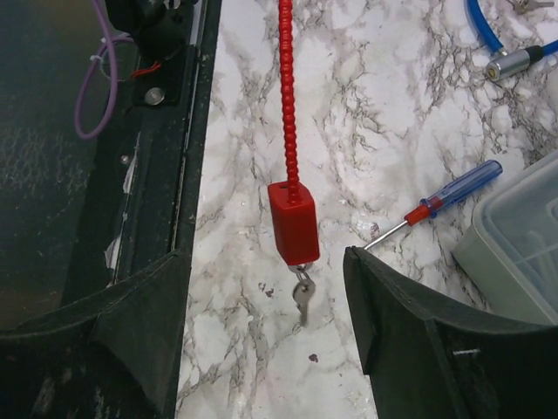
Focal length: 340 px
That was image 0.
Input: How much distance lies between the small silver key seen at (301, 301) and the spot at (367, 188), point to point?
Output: 0.148 m
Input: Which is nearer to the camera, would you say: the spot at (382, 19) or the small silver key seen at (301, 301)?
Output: the small silver key seen at (301, 301)
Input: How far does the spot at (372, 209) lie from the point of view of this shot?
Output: 0.387 m
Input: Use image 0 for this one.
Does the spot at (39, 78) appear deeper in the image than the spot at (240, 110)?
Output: yes
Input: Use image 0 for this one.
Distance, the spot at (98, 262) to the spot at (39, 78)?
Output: 0.338 m
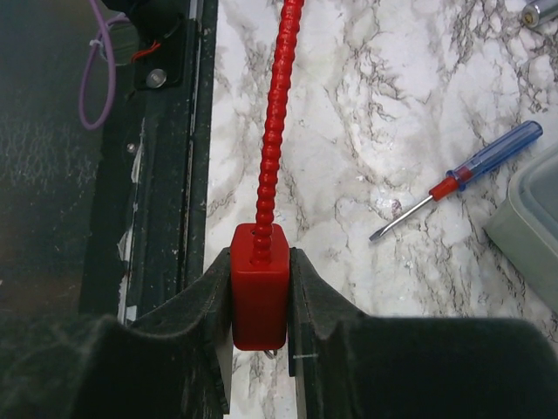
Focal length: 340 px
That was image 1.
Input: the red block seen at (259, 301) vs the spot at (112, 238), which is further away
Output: the spot at (112, 238)
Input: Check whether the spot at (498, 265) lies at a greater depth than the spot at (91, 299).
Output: no
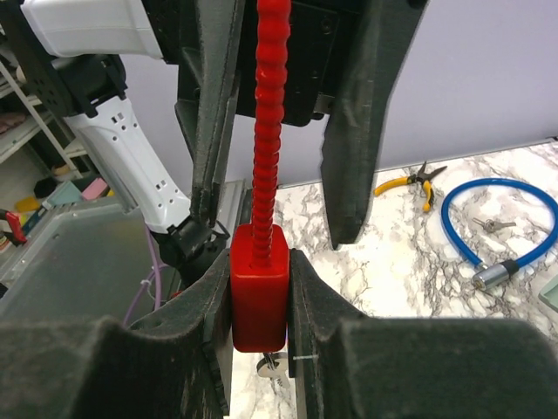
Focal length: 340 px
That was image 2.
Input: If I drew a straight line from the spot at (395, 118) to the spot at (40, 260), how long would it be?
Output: 0.861 m
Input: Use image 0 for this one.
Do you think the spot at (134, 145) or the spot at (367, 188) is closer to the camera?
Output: the spot at (367, 188)
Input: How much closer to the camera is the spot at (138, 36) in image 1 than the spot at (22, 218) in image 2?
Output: 1.800 m
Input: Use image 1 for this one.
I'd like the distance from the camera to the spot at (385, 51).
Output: 0.398 m
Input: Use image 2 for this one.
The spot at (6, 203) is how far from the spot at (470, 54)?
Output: 2.929 m
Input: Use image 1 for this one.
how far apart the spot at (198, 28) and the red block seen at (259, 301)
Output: 0.486 m
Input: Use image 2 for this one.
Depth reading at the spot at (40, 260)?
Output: 0.785 m
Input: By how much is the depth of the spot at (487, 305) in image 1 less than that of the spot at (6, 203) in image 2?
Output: 2.105 m
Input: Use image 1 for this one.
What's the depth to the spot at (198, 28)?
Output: 0.481 m
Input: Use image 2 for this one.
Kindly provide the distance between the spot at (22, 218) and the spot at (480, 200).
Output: 2.714 m
